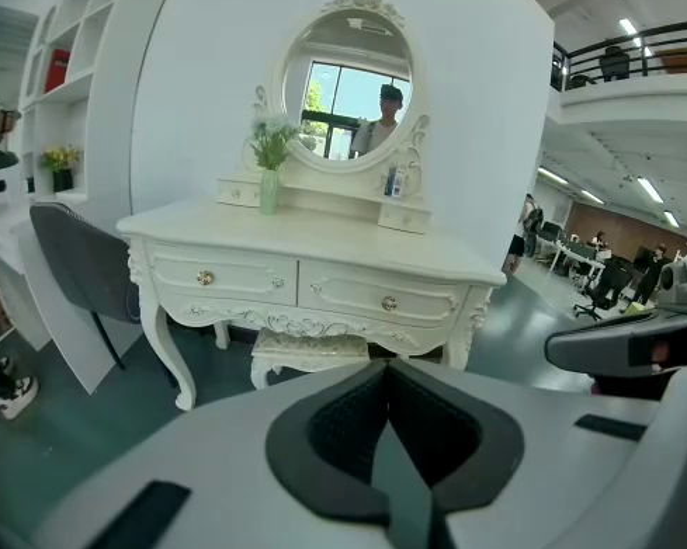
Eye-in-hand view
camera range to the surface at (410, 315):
0.452 m
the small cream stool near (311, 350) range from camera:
0.614 m
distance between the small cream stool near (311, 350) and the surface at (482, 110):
1.055 m
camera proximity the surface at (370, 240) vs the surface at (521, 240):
the surface at (370, 240)
